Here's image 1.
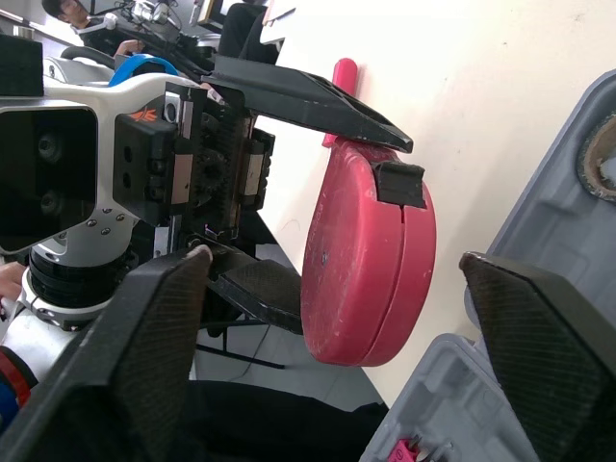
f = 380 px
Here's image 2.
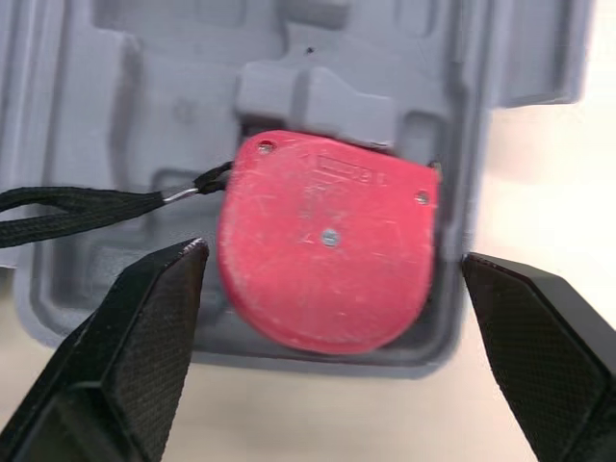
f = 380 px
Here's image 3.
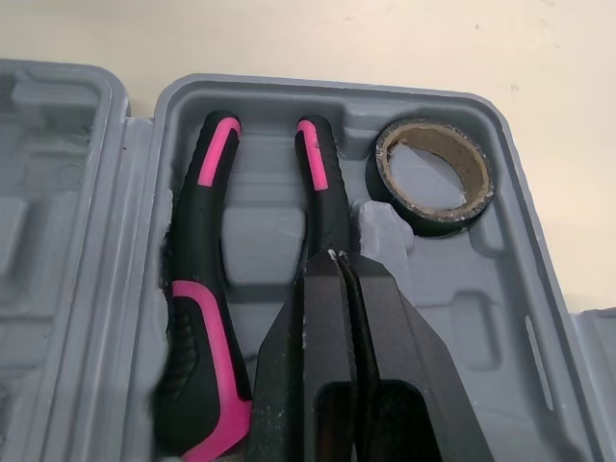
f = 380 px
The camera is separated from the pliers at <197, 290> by 0.099 m.
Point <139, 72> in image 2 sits 0.110 m from the camera.
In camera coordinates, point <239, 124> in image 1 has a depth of 0.136 m.
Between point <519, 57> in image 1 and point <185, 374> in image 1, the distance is 0.247 m.
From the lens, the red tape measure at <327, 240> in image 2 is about 0.095 m away.
